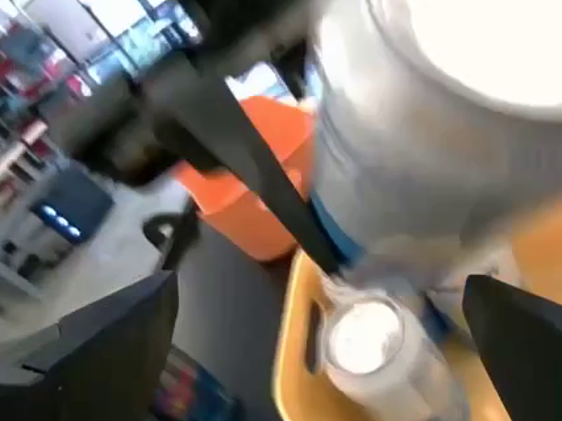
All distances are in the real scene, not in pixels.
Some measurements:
Input: Measure the straight-line distance from the spot at x=402, y=367 to the spot at x=277, y=63. Reply in plain English.
Output: Somewhere around 6.6 inches.
Input: Measure the straight-line distance from the spot at x=102, y=201 to the spot at x=155, y=369. Reply in plain English.
Output: Somewhere around 161.7 inches.
Input: Measure the straight-line distance from the spot at x=125, y=276 to the spot at x=217, y=254. Reply in plain English.
Output: Somewhere around 90.6 inches.
Input: From the camera, how far is the spot at x=155, y=369? Reply in plain English.
Output: 3.6 inches or so.
Input: So how far away from us is the spot at x=402, y=367 in this picture? Reply in plain English.
Output: About 9.0 inches from the camera.
Input: From where the camera sits, does the spot at x=277, y=63 lie nearer than the spot at x=102, y=201? Return a boolean.
Output: true
Input: quick q: the spot at x=549, y=401 farther from cam than the spot at x=125, y=276? Return a boolean.
Output: false
